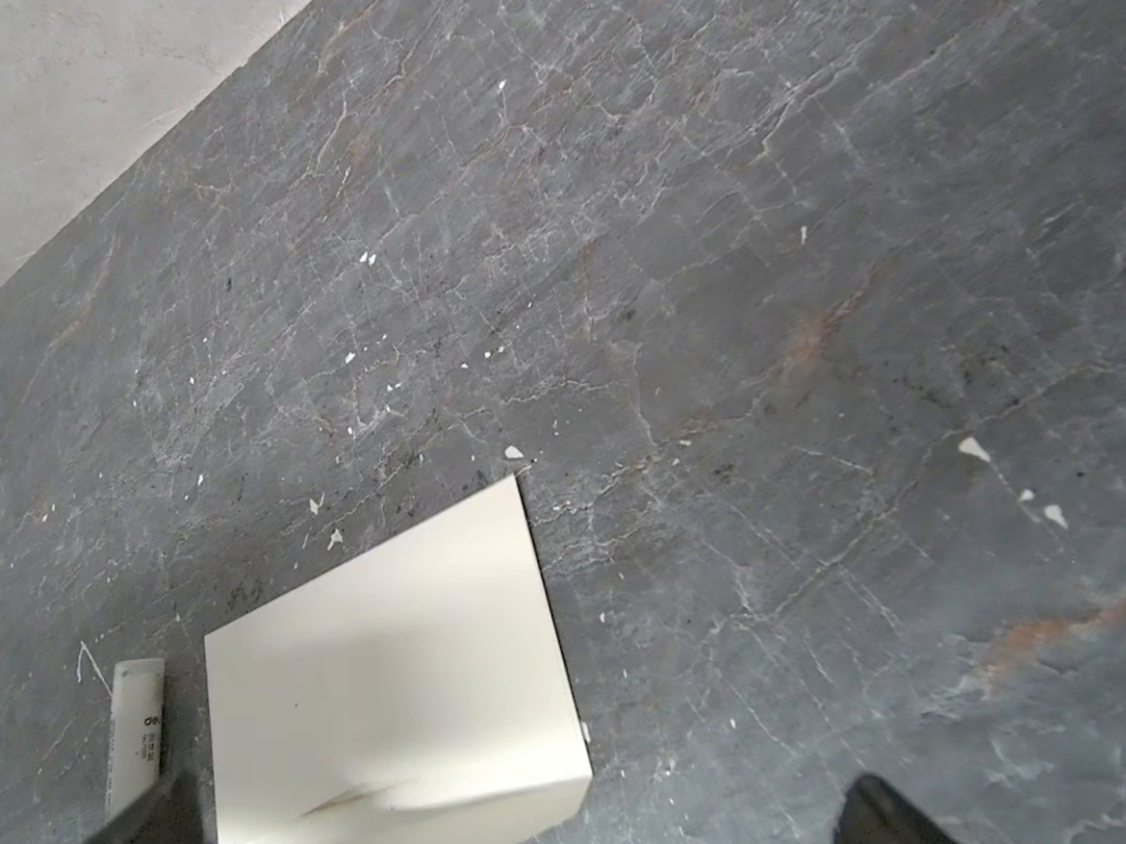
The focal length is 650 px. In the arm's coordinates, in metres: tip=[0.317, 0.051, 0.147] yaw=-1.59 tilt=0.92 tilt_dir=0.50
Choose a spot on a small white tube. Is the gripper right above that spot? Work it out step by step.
Small white tube: pixel (137, 675)
Going straight down, the gripper lands at: (752, 715)
Error right in the image ~ -0.334 m
Error up in the image ~ 0.006 m
Image right, in the arm's axes = (cos(yaw), sin(yaw)) = (cos(-1.59), sin(-1.59)) = (-0.019, -1.000)
Image up, in the arm's axes = (-sin(yaw), cos(yaw)) = (1.000, -0.019)
Move = error right * image right + error up * image up = -0.334 * (-0.019, -1.000) + 0.006 * (1.000, -0.019) = (0.012, 0.334) m
New position = tip + move = (0.317, 0.051) + (0.012, 0.334) = (0.329, 0.385) m
Distance to move = sqrt(0.012**2 + 0.334**2) = 0.334 m
Lined up (within 0.02 m)? 0.334 >= 0.02, so no
